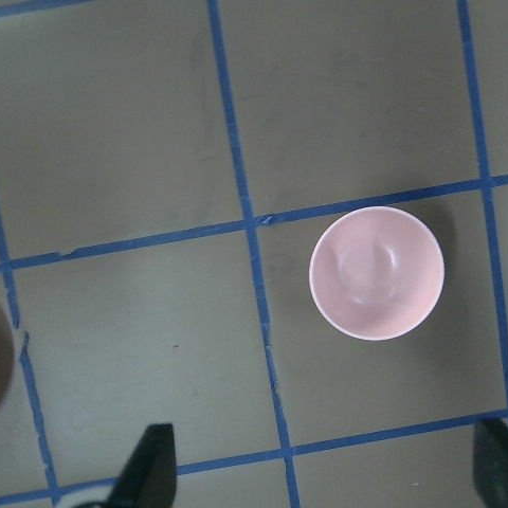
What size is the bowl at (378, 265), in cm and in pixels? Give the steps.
Actual size ≈ 12.0 cm
Edges: (376, 206), (376, 340)
Size in the image = 340 − 206 = 134 px
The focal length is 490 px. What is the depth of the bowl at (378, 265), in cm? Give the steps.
Distance from the camera = focal length × actual size ÷ size in the image = 490 × 12.0 ÷ 134 = 43.9 cm
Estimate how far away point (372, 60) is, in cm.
46.8
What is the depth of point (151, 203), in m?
0.48
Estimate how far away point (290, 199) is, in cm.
48.0
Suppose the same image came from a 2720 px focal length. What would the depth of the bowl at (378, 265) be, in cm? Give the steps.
Distance from the camera = focal length × actual size ÷ size in the image = 2720 × 12.0 ÷ 134 = 243.6 cm
